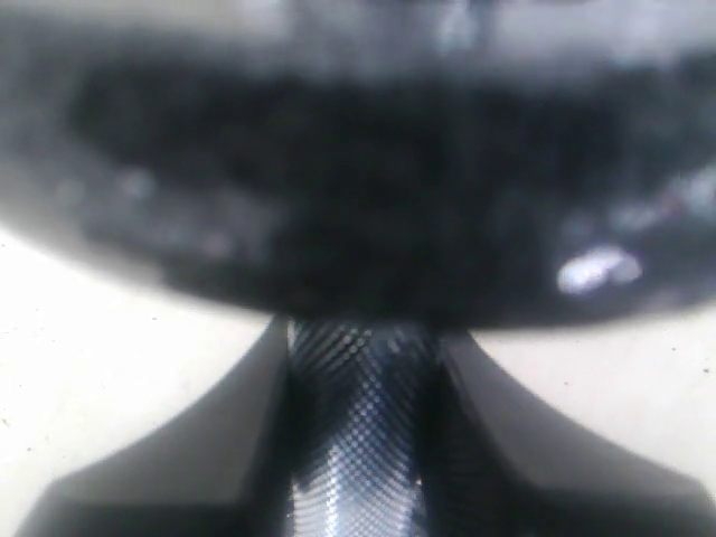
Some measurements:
Which object has the greater depth, the knurled dumbbell bar at pixel (x=359, y=437) or the point at (x=110, y=322)?
Options: the knurled dumbbell bar at pixel (x=359, y=437) | the point at (x=110, y=322)
the point at (x=110, y=322)
Going by depth from the camera, is the point at (x=212, y=445) the nearer one relative to the point at (x=594, y=420)?
Options: No | Yes
Yes
Which one is farther, camera-wise: the point at (x=79, y=364) or the point at (x=460, y=361)?
Options: the point at (x=79, y=364) | the point at (x=460, y=361)
the point at (x=79, y=364)
If you stretched a string from the point at (x=449, y=436) straight to the point at (x=110, y=322), how long would it be?
Options: 7 in | 12 in
7 in
please estimate depth for the point at (x=449, y=436)
Options: 2 in | 4 in | 1 in
4 in
Say the depth of the point at (x=102, y=327).
Options: 15 in | 5 in | 9 in
9 in
Determine the distance from the point at (x=79, y=364) to the knurled dumbbell bar at pixel (x=359, y=437).
Options: 14 in | 66 in | 30 in | 6 in
6 in
